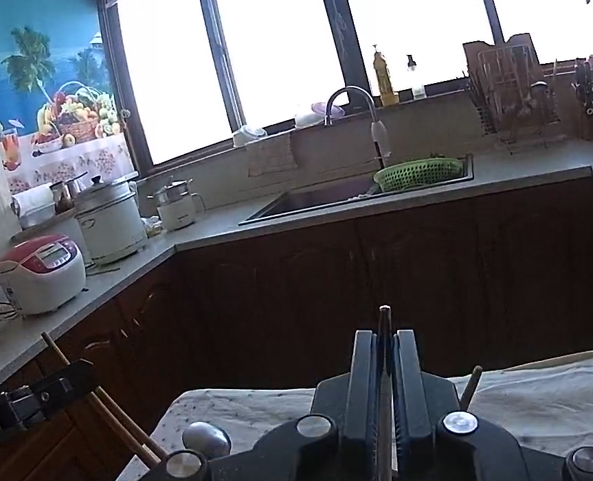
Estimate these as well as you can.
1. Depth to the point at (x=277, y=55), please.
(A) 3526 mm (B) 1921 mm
B
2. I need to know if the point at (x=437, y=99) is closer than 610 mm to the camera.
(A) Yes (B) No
B
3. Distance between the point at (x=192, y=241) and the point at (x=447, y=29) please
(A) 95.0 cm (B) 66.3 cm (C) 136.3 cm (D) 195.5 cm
C
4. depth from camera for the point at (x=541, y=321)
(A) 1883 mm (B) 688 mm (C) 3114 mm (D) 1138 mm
D
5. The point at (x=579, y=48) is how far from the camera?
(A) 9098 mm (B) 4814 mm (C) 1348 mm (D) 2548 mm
C
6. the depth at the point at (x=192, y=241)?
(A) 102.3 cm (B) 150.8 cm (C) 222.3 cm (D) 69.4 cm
B
